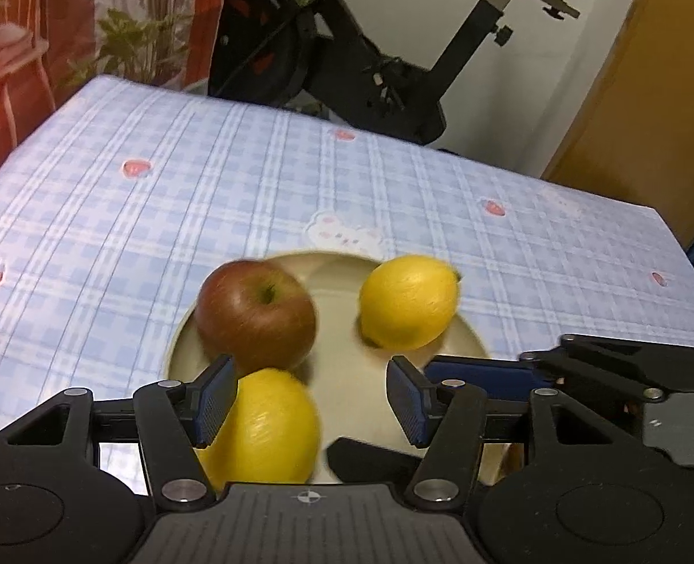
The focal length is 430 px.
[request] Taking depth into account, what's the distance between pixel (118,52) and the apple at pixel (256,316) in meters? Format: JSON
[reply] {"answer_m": 0.827}
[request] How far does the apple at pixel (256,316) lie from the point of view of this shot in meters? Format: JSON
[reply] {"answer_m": 0.194}
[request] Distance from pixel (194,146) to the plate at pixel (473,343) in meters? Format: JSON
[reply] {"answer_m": 0.289}
